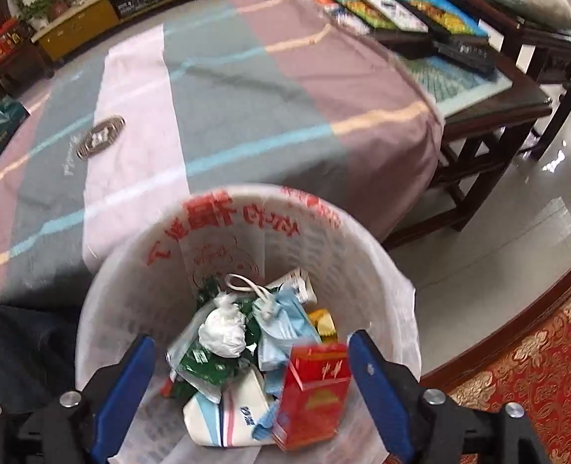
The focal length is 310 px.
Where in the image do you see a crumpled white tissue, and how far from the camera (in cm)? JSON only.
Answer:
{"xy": [224, 331], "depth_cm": 24.8}

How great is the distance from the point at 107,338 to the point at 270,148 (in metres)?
0.24

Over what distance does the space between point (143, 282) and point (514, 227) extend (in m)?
0.93

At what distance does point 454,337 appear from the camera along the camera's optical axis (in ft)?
2.00

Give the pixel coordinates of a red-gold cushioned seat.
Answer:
(558, 381)

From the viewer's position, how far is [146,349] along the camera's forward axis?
10.1 cm

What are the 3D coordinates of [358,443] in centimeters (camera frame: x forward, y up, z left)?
(18.5, -15.6, -5.9)

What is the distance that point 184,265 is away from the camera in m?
0.30

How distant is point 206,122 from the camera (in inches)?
13.04

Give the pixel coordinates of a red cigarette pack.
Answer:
(314, 396)

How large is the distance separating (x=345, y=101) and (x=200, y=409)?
358mm

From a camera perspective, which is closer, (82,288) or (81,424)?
(81,424)

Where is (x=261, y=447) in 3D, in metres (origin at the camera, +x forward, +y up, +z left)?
(0.242, -0.207, 0.019)

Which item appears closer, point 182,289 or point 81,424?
point 81,424

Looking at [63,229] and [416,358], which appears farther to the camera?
[63,229]

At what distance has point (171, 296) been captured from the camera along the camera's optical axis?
1.020 feet

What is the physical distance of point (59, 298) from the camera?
0.907ft

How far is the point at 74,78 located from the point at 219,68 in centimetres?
38.4

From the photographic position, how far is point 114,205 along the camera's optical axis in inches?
11.49

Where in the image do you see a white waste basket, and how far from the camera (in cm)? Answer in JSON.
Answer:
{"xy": [239, 212], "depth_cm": 27.8}

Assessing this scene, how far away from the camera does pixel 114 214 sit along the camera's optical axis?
0.941ft
